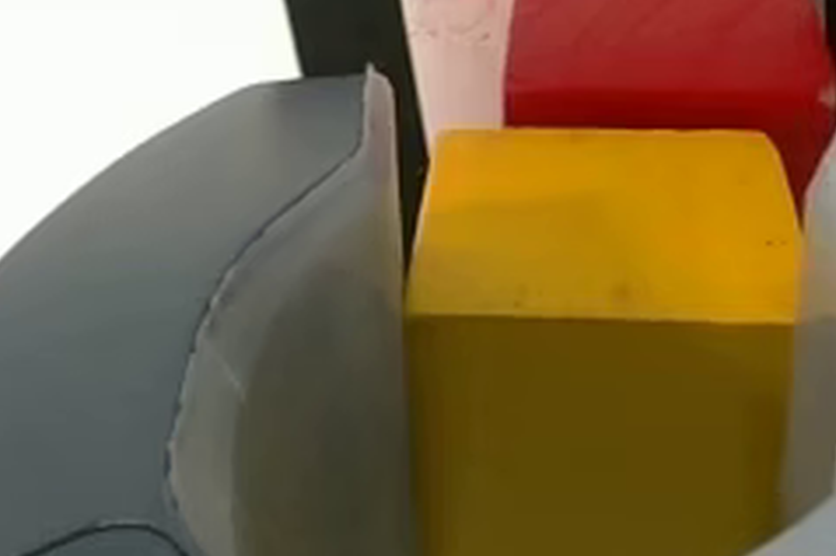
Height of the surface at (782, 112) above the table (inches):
1.6
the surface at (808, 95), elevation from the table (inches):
1.5
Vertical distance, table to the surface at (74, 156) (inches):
0.0
